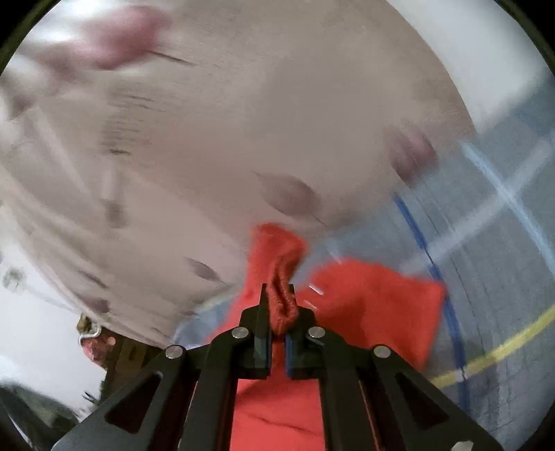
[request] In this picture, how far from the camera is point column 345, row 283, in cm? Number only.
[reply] 19.9
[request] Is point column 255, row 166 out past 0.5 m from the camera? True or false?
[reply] false
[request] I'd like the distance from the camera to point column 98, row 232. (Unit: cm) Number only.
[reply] 36.9
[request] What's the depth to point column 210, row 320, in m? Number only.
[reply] 0.452
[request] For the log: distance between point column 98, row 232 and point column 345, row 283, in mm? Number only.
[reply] 514
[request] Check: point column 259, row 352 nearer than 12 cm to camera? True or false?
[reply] true
